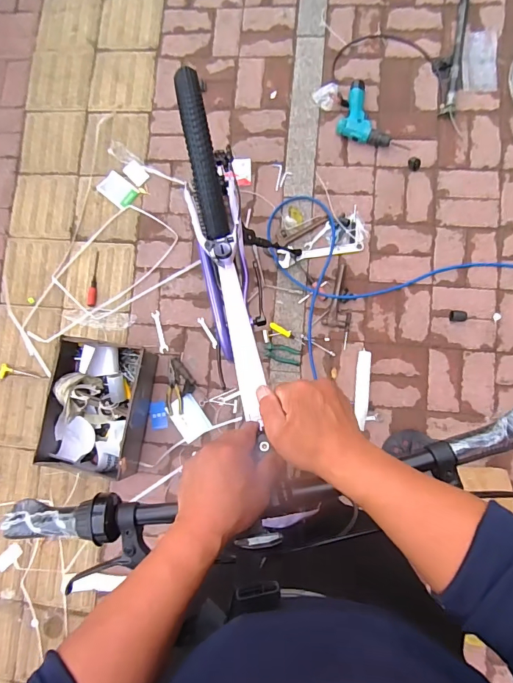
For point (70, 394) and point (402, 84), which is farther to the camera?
point (402, 84)

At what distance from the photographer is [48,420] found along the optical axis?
124.4 centimetres

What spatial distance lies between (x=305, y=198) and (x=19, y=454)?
1322mm

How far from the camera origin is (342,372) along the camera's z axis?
135.9 cm

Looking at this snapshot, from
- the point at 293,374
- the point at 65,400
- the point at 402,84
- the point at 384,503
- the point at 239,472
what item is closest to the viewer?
the point at 384,503

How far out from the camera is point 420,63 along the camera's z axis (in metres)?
1.510

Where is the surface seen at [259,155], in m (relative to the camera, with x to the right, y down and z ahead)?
(0.007, -0.648, 1.487)

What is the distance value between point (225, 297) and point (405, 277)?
770 mm

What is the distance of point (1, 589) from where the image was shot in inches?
51.14

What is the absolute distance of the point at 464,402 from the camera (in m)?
1.311

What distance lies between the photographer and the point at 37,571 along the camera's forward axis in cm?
129.2

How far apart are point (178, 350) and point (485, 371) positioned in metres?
0.971

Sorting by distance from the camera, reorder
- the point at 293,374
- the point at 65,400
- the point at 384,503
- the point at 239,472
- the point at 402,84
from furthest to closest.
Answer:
the point at 402,84 → the point at 293,374 → the point at 65,400 → the point at 239,472 → the point at 384,503

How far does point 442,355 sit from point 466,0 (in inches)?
48.68

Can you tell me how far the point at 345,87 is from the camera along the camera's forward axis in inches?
58.46

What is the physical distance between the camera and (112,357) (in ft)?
4.287

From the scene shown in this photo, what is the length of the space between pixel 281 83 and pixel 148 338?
101.8 cm

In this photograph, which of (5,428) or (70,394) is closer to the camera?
(70,394)

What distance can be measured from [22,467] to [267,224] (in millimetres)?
1189

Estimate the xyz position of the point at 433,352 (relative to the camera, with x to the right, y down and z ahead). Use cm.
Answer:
(55.1, 3.9, 134.7)

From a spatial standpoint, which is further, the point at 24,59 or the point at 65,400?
the point at 24,59

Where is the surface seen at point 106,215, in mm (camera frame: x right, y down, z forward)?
(-540, -451, 1484)

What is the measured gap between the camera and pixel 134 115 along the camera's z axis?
1.544 m
